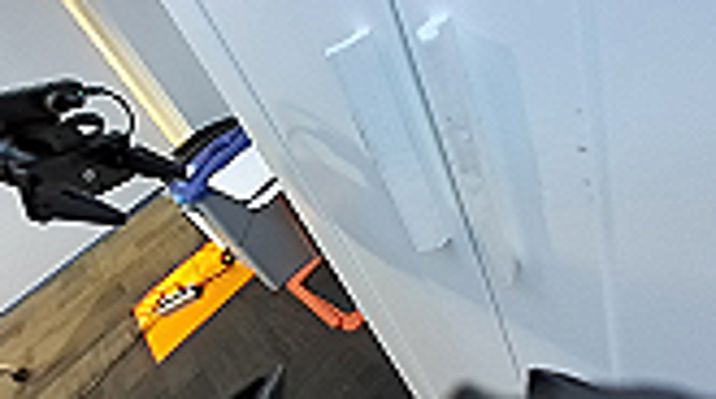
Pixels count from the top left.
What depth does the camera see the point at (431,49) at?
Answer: 209 millimetres
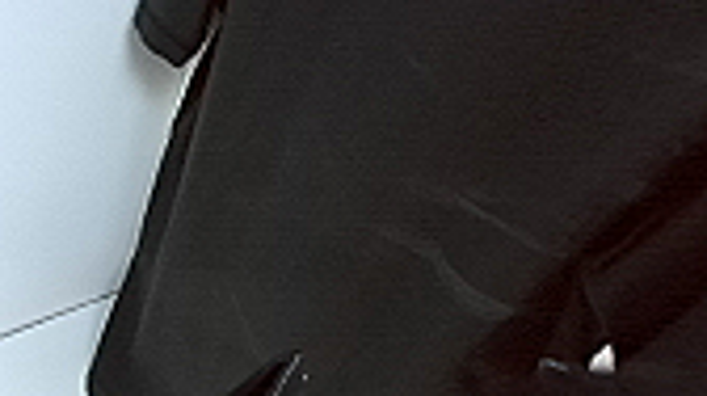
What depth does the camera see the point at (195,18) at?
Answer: 321 millimetres
